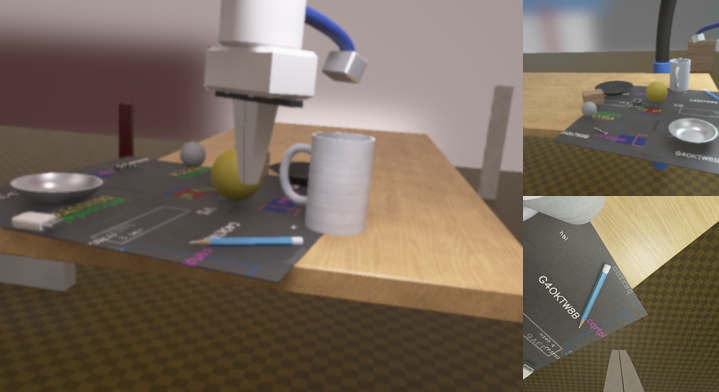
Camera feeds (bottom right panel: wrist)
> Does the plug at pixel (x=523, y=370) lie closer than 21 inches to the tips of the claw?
Yes.
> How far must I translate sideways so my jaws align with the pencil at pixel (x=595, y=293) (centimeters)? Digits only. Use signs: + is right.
-2.9
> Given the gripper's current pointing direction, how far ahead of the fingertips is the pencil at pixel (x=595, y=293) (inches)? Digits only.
2.4
